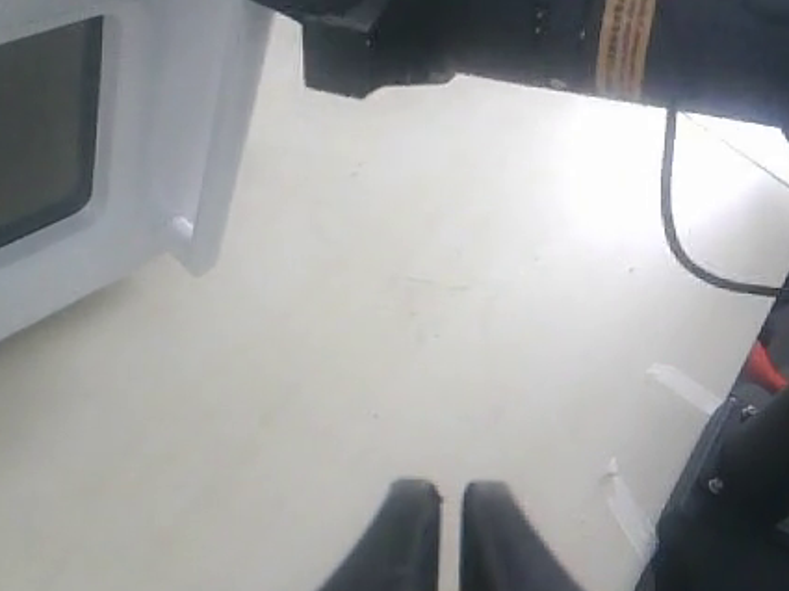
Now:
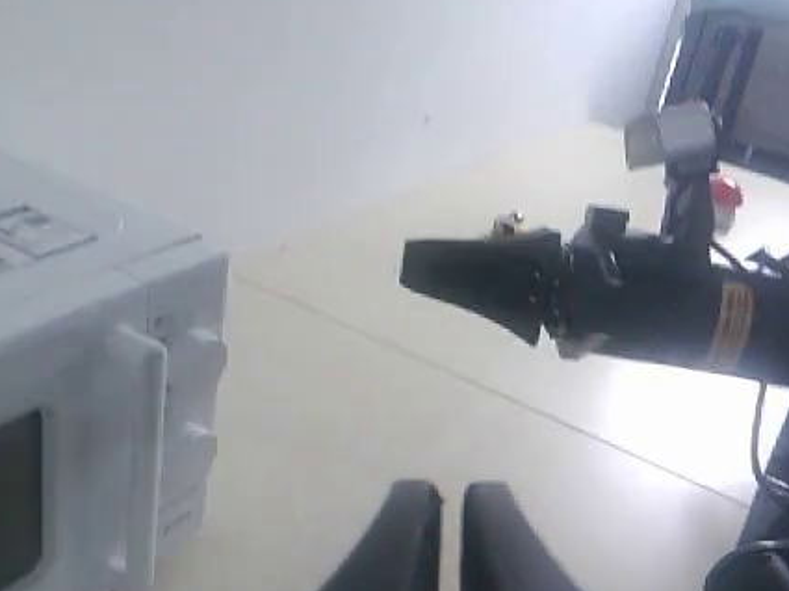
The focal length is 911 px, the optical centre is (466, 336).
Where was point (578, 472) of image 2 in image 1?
[644, 145]
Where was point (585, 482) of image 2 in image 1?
[651, 157]
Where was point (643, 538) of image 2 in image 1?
[705, 230]
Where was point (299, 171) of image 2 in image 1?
out of view
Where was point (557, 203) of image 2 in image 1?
out of view
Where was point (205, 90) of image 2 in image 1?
out of view
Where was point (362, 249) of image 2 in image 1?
out of view
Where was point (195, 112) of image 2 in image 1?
out of view
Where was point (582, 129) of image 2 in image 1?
out of view
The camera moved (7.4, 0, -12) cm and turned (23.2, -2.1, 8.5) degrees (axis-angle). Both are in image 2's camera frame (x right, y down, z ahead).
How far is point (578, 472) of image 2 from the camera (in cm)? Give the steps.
Match in image 1: (644, 145)
Lens distortion: small
Without the rotation = (644, 145) rotated by (-23.2, 2.1, -8.5) degrees = (675, 491)
Parallax in x = 675 - 578 = 97 px
Pixels from centre = 675 - 466 = 209 px
Depth = (focal length * move right - pixels from centre * move ahead) / parallax = (911 * 7.4 - 209 * (-12)) / 97 = (6741.4 - (-2508)) / 97 = 9249.4 / 97 = 95.4 cm
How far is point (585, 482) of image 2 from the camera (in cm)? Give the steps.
Match in image 1: (651, 157)
Lens distortion: small
Without the rotation = (651, 157) rotated by (-23.2, 2.1, -8.5) degrees = (685, 501)
Parallax in x = 685 - 585 = 100 px
Pixels from centre = 685 - 466 = 219 px
Depth = (focal length * move right - pixels from centre * move ahead) / parallax = (911 * 7.4 - 219 * (-12)) / 100 = (6741.4 - (-2628)) / 100 = 9369.4 / 100 = 93.7 cm
